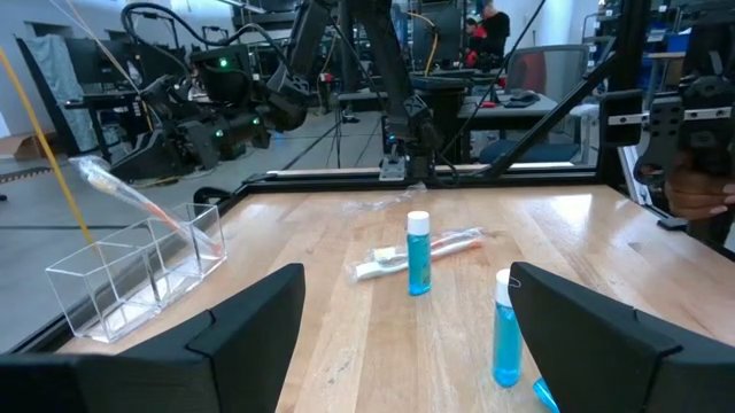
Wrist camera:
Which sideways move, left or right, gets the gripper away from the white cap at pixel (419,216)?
left
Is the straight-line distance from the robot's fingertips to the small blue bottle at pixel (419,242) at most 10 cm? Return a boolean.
false
